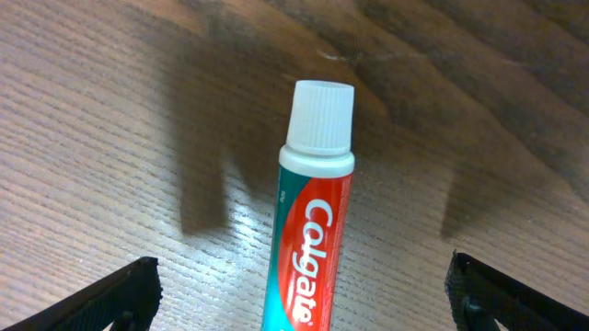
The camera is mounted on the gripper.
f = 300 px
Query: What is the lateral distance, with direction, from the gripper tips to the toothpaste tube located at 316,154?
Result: 6 millimetres to the right
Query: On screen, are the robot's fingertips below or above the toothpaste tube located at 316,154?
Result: below
